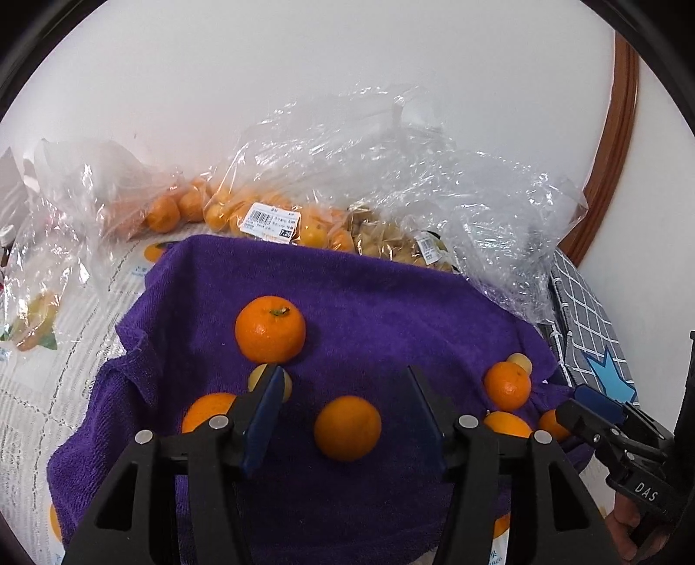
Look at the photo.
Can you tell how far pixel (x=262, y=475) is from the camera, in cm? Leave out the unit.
10.7
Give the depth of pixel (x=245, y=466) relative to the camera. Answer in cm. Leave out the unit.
6.0
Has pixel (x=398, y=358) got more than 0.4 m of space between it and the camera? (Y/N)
N
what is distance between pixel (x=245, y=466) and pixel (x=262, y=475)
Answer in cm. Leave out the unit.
6.3
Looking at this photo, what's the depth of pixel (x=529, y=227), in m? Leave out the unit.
0.247
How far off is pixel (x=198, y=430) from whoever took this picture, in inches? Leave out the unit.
2.6
